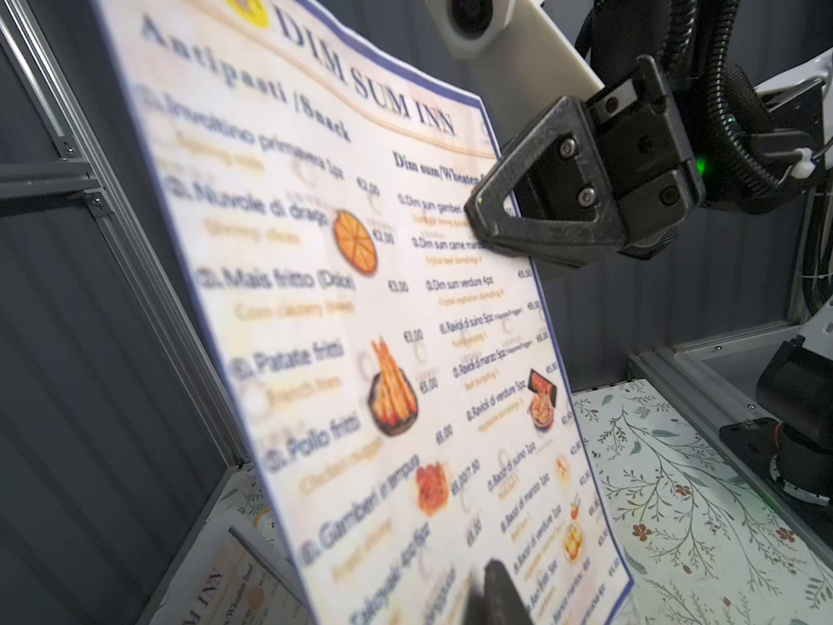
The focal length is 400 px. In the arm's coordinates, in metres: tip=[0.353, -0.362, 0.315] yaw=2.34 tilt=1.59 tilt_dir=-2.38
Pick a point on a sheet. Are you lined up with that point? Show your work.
Sheet: pixel (384, 351)
Spot straight below the gripper: (442, 579)
Offset right in the picture: about -0.001 m
Offset up in the picture: about 0.019 m
Picture right, in the arm's axes = (cos(yaw), sin(yaw)) = (cos(2.34), sin(2.34)) = (-0.696, 0.718)
Picture up, in the arm's axes = (-sin(yaw), cos(yaw)) = (-0.718, -0.696)
Move = offset right * picture right + offset up * picture up = -0.001 * (-0.696, 0.718) + 0.019 * (-0.718, -0.696) = (-0.013, -0.014) m
New position = tip + move = (0.353, -0.362) + (-0.013, -0.014) = (0.340, -0.376) m
Distance to move = sqrt((-0.013)^2 + (-0.014)^2) = 0.019 m
Lined up (within 0.02 m)? 0.019 < 0.02, so yes
